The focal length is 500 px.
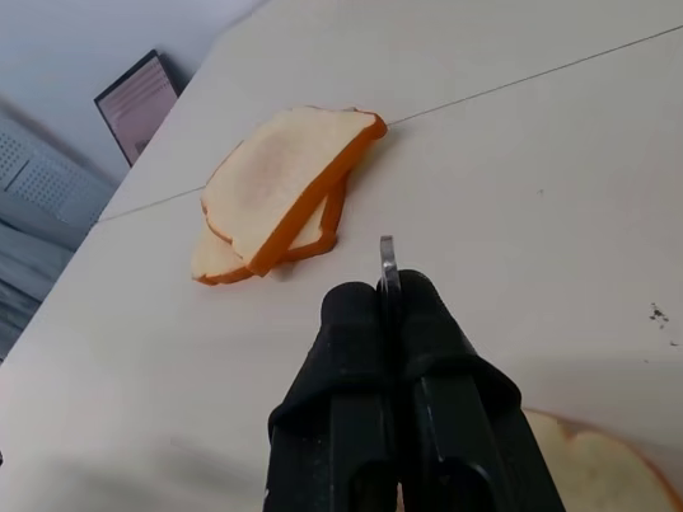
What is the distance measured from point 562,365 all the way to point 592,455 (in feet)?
0.110

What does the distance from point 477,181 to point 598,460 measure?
0.133 metres

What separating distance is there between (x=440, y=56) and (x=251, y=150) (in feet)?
0.470

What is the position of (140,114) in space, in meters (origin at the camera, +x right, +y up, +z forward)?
(-0.422, 0.296, 1.043)

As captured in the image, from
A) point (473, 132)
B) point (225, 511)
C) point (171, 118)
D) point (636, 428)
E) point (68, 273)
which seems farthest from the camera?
point (171, 118)

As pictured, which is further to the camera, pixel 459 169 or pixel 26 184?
pixel 26 184

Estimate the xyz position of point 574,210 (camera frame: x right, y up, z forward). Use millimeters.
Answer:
(84, 16, 184)

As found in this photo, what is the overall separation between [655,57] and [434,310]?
18.5 centimetres

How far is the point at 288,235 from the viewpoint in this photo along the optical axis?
11.03 inches

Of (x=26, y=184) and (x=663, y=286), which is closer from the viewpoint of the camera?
(x=663, y=286)

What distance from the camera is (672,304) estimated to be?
14.4 cm

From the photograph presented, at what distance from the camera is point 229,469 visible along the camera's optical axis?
0.728ft

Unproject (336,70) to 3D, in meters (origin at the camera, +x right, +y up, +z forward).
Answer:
(-0.004, 0.152, 0.413)

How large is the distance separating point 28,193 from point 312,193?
1.360 m

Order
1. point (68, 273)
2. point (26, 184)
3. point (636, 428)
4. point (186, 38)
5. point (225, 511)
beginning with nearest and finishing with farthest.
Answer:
point (636, 428), point (225, 511), point (68, 273), point (186, 38), point (26, 184)

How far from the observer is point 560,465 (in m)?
0.123

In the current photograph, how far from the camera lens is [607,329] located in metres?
0.151

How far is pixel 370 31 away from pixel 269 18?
31.1cm

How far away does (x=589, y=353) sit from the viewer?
0.492ft

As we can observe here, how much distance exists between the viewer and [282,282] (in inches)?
11.21

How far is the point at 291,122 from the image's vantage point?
34.2 centimetres

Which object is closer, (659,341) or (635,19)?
(659,341)

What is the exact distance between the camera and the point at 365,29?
421 millimetres
